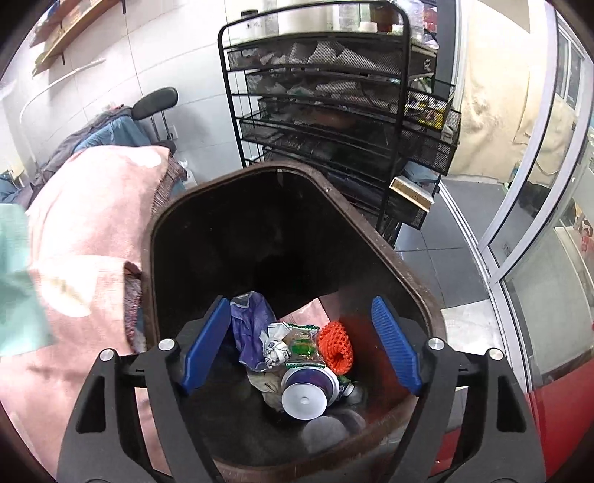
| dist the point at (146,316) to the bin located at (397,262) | 20.6 cm |
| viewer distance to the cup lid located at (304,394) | 26.4 cm |
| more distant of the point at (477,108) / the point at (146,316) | The point at (477,108) |
